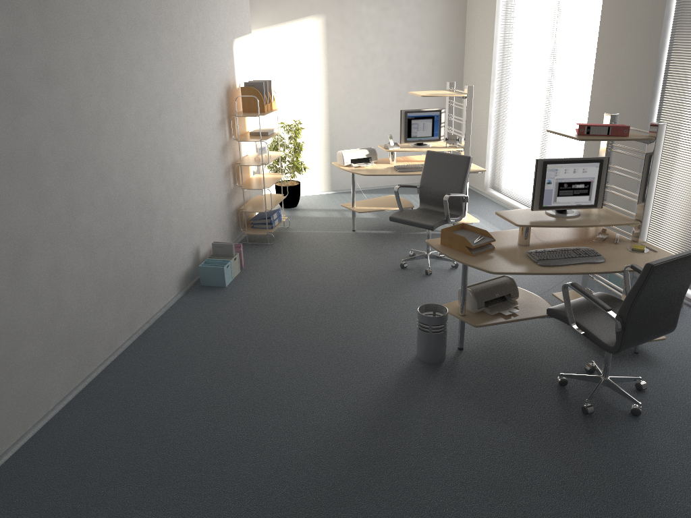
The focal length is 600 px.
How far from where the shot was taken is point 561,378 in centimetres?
387

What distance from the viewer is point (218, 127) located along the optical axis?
596 cm

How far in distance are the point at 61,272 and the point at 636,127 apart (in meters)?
4.78

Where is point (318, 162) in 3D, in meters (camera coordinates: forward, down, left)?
(8.24, -1.33, 0.37)

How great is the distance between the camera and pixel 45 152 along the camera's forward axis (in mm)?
3539

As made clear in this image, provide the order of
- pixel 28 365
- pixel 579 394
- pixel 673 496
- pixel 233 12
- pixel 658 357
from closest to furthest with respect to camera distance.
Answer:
pixel 673 496
pixel 28 365
pixel 579 394
pixel 658 357
pixel 233 12

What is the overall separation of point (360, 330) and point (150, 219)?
1879 millimetres

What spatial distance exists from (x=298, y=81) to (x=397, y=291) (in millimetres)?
3753

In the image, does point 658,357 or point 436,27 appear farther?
point 436,27

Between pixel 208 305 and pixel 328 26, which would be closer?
pixel 208 305

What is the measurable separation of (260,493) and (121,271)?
212 cm

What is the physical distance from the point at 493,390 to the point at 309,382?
120 centimetres

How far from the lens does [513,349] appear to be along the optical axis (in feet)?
14.2

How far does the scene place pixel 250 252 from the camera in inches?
247

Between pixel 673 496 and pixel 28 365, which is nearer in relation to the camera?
pixel 673 496

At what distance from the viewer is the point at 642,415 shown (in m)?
3.58

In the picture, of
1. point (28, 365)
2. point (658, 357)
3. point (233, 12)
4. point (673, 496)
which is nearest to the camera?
point (673, 496)

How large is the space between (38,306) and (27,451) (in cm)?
83

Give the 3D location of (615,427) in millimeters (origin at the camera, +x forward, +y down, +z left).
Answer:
(3476, 982, -1570)

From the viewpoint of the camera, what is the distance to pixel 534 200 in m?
4.28

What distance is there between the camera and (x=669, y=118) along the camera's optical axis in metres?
5.00

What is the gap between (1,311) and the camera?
3.27m

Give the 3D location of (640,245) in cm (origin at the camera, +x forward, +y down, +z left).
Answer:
(419, -10, -206)
